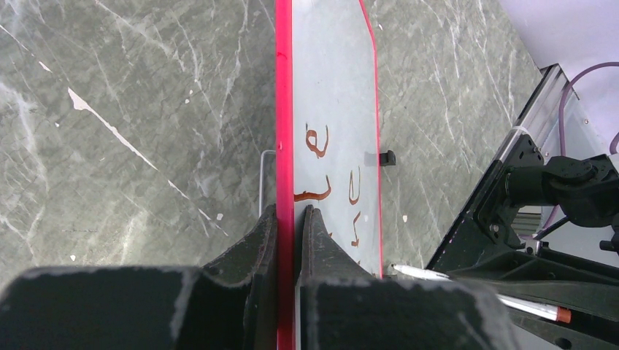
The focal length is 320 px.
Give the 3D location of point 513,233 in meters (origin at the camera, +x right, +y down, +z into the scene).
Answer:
(0.334, 0.093, 0.509)

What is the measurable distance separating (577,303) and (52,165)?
423 mm

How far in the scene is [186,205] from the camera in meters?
0.311

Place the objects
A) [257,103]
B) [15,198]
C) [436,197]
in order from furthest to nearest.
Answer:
[436,197], [257,103], [15,198]

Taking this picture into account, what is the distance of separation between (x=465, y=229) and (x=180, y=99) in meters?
0.423

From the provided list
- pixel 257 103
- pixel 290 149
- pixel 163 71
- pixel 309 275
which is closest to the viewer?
pixel 309 275

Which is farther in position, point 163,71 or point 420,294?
point 163,71

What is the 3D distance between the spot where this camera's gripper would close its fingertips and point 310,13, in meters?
0.101

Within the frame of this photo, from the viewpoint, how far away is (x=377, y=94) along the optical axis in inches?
15.00

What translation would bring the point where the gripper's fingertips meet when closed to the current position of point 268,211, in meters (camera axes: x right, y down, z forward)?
(-0.011, -0.003, -0.017)

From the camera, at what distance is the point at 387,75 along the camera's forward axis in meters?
0.430

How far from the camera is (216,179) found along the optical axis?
12.78 inches

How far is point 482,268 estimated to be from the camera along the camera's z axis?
0.268 m

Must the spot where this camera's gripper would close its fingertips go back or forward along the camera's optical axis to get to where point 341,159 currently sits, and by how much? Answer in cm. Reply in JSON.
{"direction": "forward", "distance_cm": 6.0}

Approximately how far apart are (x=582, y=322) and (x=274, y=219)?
0.824 feet

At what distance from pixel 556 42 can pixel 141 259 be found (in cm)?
75.3

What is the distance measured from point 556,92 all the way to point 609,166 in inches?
11.18

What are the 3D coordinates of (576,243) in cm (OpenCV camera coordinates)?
(48.8, 12.2, 56.7)

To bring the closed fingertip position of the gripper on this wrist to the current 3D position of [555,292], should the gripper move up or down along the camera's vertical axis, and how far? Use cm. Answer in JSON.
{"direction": "down", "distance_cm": 6.6}

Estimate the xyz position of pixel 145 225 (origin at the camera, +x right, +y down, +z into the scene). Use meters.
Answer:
(-0.153, 0.046, 0.294)

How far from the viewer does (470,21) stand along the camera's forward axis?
0.512 m

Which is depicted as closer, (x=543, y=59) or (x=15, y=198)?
(x=15, y=198)

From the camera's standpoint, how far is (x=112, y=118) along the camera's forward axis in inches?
11.36

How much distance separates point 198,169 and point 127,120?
3.07 inches

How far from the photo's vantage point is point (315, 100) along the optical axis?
16.1 centimetres

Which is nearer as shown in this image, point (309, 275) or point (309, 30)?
point (309, 275)

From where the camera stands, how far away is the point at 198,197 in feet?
1.037
